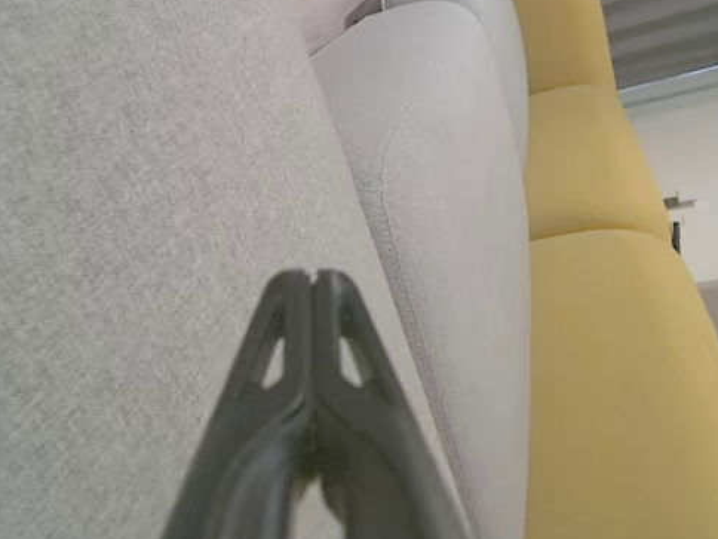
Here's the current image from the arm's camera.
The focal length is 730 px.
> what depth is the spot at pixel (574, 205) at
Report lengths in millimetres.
about 1794 mm
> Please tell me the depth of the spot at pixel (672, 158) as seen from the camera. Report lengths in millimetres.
about 2656 mm
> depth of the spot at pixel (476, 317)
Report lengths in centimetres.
about 74.5 cm
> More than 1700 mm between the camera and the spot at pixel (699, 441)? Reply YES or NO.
NO
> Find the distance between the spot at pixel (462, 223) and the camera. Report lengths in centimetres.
about 75.5 cm
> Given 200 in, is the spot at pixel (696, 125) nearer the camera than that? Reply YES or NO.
YES
